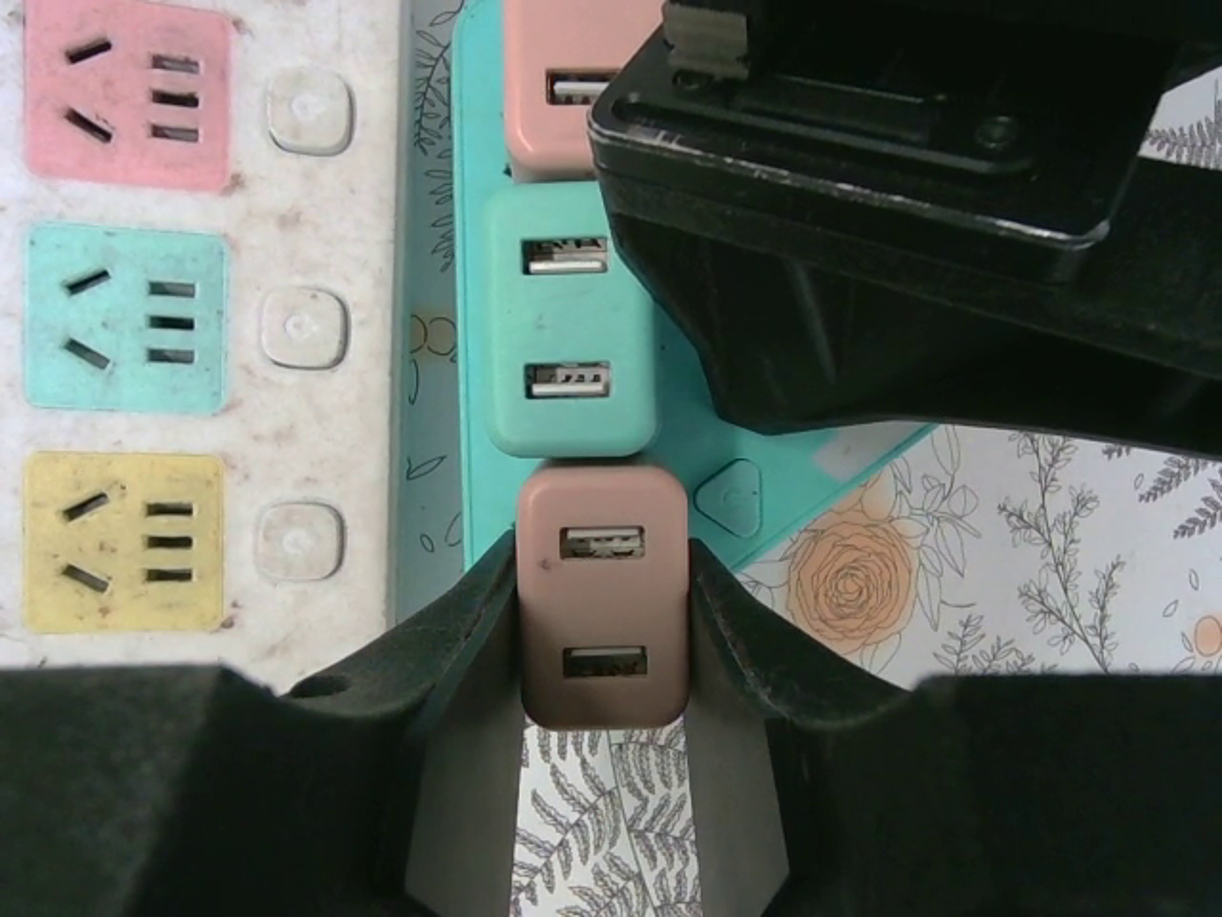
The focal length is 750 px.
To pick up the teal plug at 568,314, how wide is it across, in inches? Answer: 1.1 inches
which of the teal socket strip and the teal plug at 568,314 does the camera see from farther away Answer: the teal socket strip
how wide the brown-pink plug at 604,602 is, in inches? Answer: 1.0 inches
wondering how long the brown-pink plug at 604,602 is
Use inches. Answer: 1.5 inches
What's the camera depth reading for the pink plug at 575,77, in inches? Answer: 4.3 inches
